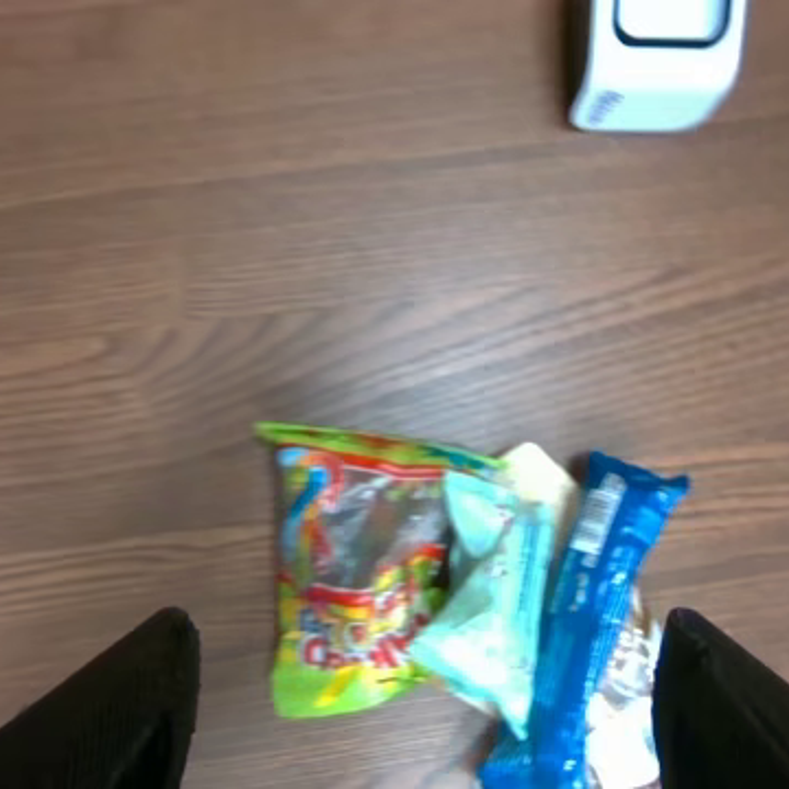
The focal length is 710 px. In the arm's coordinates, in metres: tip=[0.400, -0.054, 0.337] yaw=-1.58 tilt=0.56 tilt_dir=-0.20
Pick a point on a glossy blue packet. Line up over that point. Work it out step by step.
Glossy blue packet: pixel (630, 496)
Going straight down, the gripper lands at: (353, 508)
Gap right in the image ≈ 0.152 m
Gap up in the image ≈ 0.007 m
Image right, in the arm's axes = (cos(yaw), sin(yaw)) = (cos(-1.58), sin(-1.58)) = (-0.009, -1.000)
Image up, in the arm's axes = (-sin(yaw), cos(yaw)) = (1.000, -0.009)
Move = gap right × image right + gap up × image up = 0.152 × (-0.009, -1.000) + 0.007 × (1.000, -0.009) = (0.006, -0.152) m
Goal = tip + move = (0.400, -0.054) + (0.006, -0.152) = (0.406, -0.206) m
Length of the move = √(0.006² + (-0.152)²) = 0.152 m
Lined up to begin with (within 0.02 m)? 0.152 ≥ 0.02, so no
